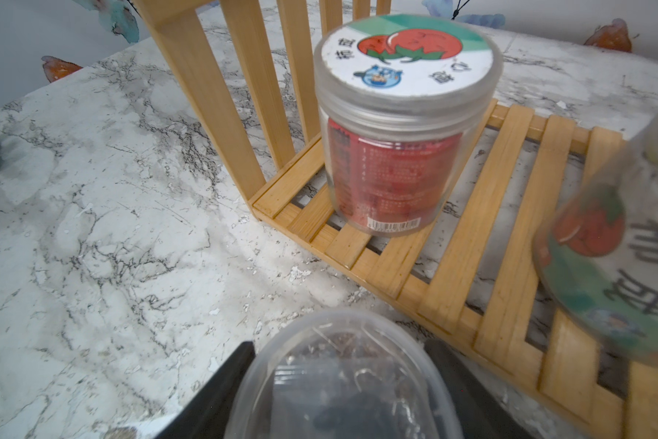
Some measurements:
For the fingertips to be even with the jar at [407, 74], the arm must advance 51 millimeters.
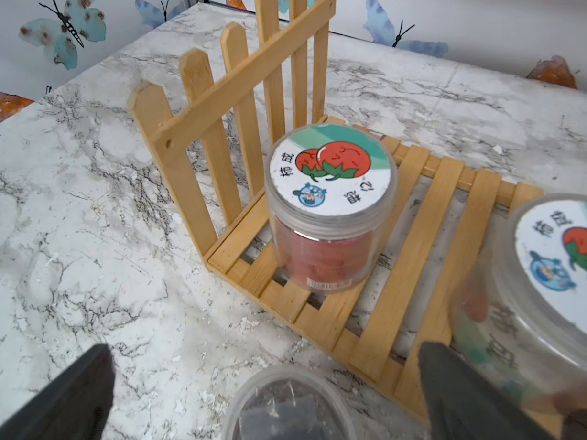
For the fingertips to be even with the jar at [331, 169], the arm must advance 123 millimeters.
